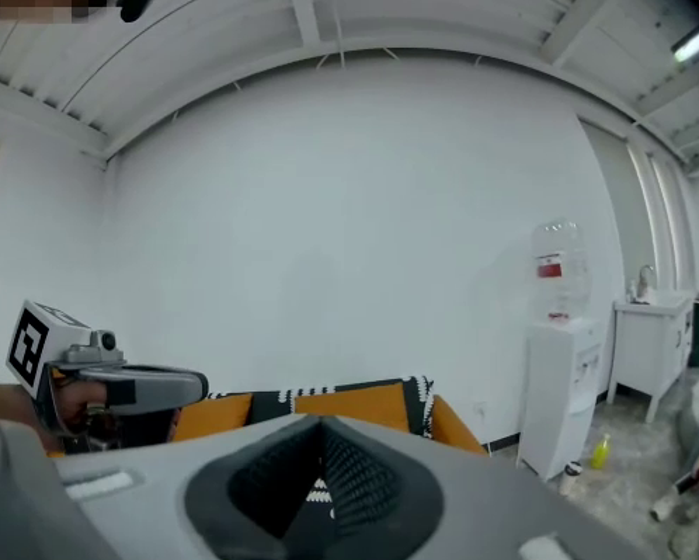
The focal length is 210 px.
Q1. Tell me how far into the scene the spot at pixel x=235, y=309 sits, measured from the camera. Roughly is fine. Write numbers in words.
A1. one thousand one hundred six millimetres

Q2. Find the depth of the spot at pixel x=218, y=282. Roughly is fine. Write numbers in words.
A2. one thousand one hundred twenty-eight millimetres

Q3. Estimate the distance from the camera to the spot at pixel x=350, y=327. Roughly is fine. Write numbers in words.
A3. one thousand eighty-one millimetres

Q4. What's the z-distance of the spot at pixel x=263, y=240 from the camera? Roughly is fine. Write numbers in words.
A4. one thousand one hundred forty-eight millimetres

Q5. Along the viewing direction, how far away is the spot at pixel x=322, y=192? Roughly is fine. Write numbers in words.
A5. one thousand one hundred sixty-four millimetres

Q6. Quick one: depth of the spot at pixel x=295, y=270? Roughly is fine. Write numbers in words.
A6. one thousand one hundred twenty-three millimetres

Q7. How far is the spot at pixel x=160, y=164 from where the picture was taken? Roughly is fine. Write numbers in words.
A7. one thousand two hundred thirty-six millimetres

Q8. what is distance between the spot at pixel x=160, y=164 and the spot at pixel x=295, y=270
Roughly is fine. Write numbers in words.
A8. one thousand five hundred millimetres

